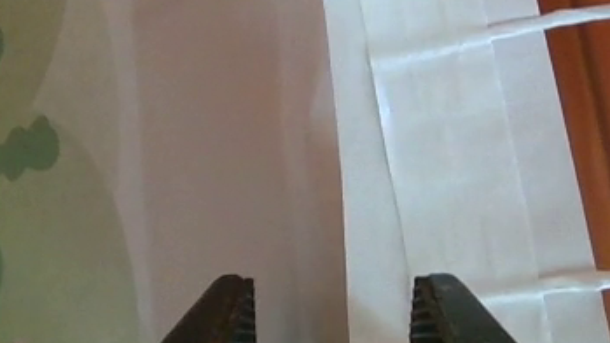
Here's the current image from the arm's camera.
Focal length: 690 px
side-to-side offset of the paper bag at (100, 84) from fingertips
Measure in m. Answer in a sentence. Laterally, the paper bag at (100, 84) lies away from the gripper tips by 0.048 meters to the left.
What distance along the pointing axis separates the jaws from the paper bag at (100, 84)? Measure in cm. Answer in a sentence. The approach-axis offset between the TCP and the paper bag at (100, 84) is 5.2 centimeters.
